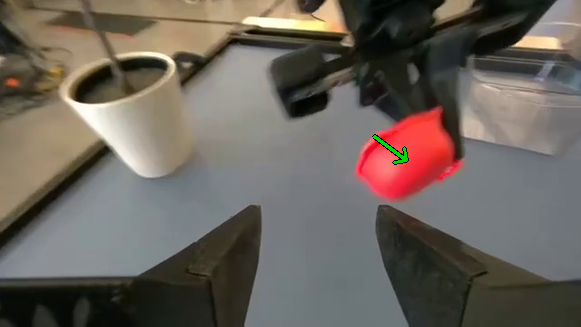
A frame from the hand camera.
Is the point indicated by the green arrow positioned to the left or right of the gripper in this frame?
Right, no doubt.
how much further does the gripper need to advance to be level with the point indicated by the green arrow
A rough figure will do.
7 cm in the pointing direction.
